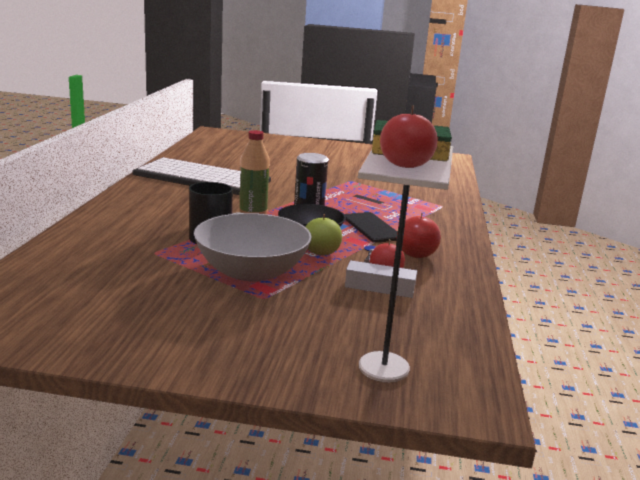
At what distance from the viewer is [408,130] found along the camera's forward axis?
717 millimetres

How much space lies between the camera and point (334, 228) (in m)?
1.213

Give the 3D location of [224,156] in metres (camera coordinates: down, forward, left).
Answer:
(-0.224, 1.813, 0.256)

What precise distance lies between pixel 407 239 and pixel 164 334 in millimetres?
488

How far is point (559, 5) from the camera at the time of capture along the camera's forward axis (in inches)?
140.68

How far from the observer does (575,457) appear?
1944 mm

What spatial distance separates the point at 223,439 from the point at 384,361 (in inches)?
45.22

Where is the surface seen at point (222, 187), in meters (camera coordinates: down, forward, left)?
(-0.099, 1.277, 0.184)

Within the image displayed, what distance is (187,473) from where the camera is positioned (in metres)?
1.774

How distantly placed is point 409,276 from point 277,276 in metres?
0.217

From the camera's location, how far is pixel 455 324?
3.387 feet

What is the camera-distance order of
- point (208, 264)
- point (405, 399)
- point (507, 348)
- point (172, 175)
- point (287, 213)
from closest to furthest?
1. point (405, 399)
2. point (507, 348)
3. point (208, 264)
4. point (287, 213)
5. point (172, 175)

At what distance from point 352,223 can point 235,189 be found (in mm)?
299

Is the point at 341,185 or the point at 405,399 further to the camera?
the point at 341,185

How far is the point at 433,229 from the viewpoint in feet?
4.029

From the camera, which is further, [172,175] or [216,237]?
[172,175]

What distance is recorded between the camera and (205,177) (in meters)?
1.574
